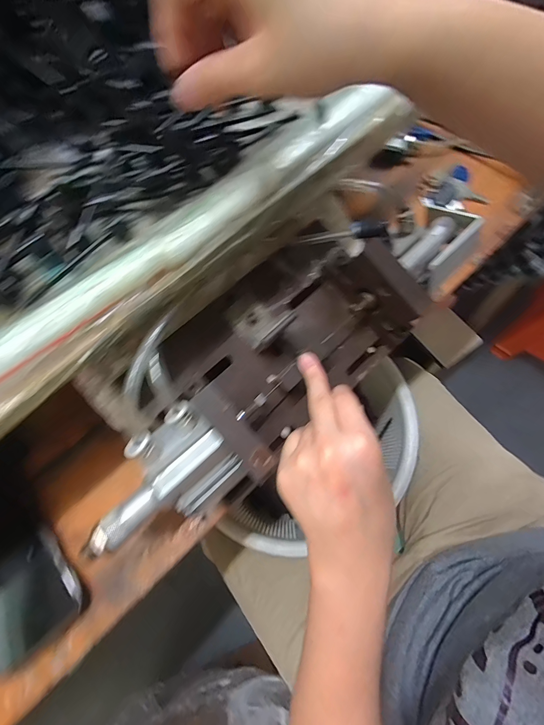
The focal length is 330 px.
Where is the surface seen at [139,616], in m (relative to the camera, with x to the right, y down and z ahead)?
(-0.324, 0.622, 0.809)

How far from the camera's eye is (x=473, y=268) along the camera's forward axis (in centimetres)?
38.5

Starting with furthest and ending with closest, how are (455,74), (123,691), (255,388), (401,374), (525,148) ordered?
1. (123,691)
2. (401,374)
3. (255,388)
4. (525,148)
5. (455,74)

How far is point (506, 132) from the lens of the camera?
0.187m

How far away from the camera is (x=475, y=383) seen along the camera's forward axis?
110.3 centimetres

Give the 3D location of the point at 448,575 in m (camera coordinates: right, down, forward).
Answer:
(0.178, 0.214, 0.333)

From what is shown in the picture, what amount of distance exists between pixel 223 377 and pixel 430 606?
30.0cm

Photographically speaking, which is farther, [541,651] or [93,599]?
[93,599]

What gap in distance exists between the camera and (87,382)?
28.8 cm

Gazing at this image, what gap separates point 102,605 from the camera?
273mm

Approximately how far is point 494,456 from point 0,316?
545 millimetres

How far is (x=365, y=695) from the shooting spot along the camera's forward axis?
19.8cm

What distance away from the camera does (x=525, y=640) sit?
19.6cm

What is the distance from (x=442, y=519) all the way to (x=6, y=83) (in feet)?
1.957

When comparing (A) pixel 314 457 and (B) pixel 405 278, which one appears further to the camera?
(B) pixel 405 278

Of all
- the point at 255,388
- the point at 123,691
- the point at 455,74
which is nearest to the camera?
the point at 455,74

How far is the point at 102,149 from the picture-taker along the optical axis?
25.2 centimetres

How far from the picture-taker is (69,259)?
22.8cm

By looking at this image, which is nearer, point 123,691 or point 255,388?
point 255,388

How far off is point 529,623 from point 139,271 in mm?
322

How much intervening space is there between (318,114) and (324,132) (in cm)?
1.3

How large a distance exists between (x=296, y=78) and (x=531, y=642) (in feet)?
1.106

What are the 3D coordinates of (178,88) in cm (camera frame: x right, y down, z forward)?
(-5.4, -15.7, 19.1)
